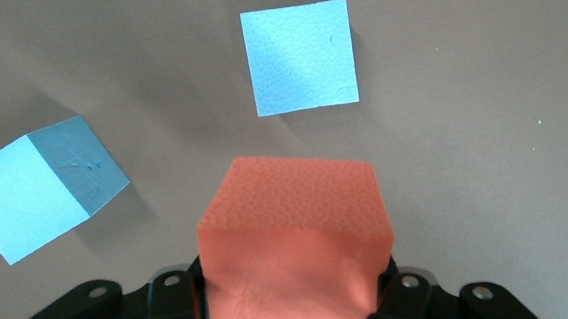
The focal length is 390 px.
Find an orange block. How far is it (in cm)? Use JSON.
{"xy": [296, 234], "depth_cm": 11.4}
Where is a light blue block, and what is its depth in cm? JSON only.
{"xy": [298, 46], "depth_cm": 21.7}
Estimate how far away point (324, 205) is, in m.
0.13
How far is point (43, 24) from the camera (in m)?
0.27
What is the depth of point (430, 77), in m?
0.29
